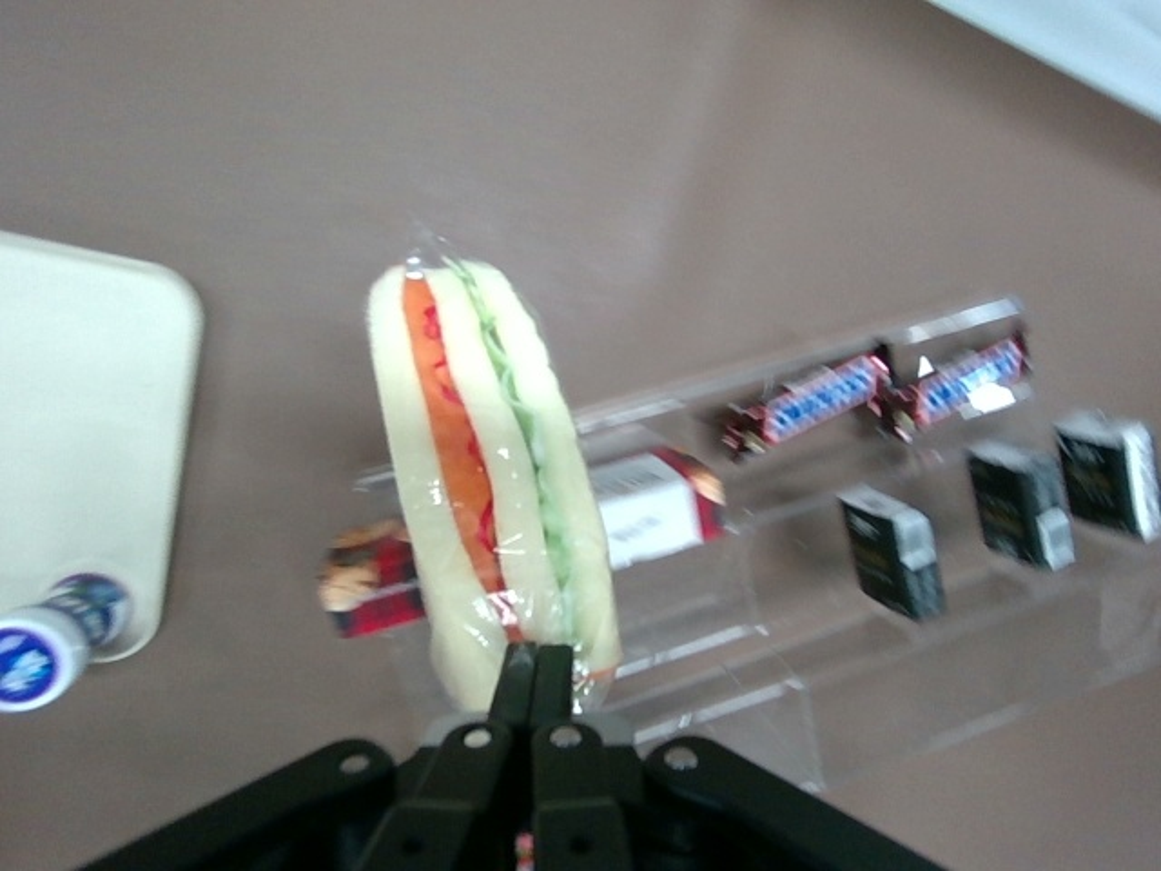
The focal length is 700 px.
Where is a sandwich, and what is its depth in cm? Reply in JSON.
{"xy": [501, 516], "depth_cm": 16.9}
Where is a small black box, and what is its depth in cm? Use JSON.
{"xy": [893, 539], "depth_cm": 42.0}
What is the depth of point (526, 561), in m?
0.165
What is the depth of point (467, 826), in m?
0.086
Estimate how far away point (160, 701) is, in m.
0.489
